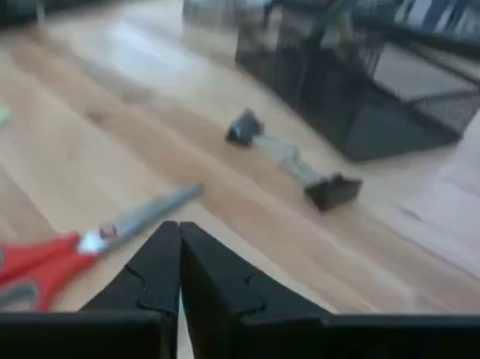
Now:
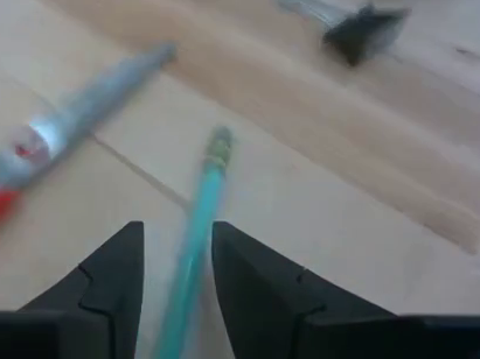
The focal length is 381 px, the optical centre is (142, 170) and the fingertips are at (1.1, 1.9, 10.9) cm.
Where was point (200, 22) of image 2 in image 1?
[225, 173]
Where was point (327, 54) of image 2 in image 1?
[305, 201]
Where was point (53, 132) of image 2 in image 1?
[123, 226]
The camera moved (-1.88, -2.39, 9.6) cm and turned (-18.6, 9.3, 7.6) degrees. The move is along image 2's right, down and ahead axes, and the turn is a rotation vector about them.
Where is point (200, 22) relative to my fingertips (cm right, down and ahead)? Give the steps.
Match in image 1: (225, 173)
Lens distortion: small
With the camera's turn undone = (225, 173) rotated by (18.6, -9.3, -7.6) degrees = (156, 39)
Shift in x = 156 - 200 = -44 px
Pixels from centre = 156 - 142 = 14 px
Depth = (focal length · move right - pixels from centre · move ahead) / shift = (381 · (-1.88) - 14 · 9.6) / (-44) = (-716.28 - 134.4) / (-44) = -850.68 / (-44) = 19.3 cm
Right of the camera = (x - centre x) · depth / focal length = (200 - 142) · 19.3 / 381 = 2.9 cm
Down from the camera = (y - centre y) · depth / focal length = (22 - 170) · 19.3 / 381 = -7.5 cm
From the fingertips = (right, down, depth) - fingertips = (2.9, -7.5, 19.3) - (1.1, 1.9, 10.9) = (1.8, -9.4, 8.4) cm
Between the fingers? no
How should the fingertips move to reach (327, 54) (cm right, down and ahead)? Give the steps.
Match in image 1: (305, 201)
Lens distortion: small
With the camera's turn undone = (305, 201) rotated by (18.6, -9.3, -7.6) degrees = (234, 59)
Shift in x = 234 - 327 = -93 px
Pixels from centre = 234 - 142 = 92 px
Depth = (focal length · move right - pixels from centre · move ahead) / shift = (381 · (-1.88) - 92 · 9.6) / (-93) = (-716.28 - 883.2) / (-93) = -1599.48 / (-93) = 17.2 cm
Right of the camera = (x - centre x) · depth / focal length = (327 - 142) · 17.2 / 381 = 8.4 cm
Down from the camera = (y - centre y) · depth / focal length = (54 - 170) · 17.2 / 381 = -5.2 cm
From the fingertips = (right, down, depth) - fingertips = (8.4, -5.2, 17.2) - (1.1, 1.9, 10.9) = (7.3, -7.1, 6.3) cm
Between the fingers? no
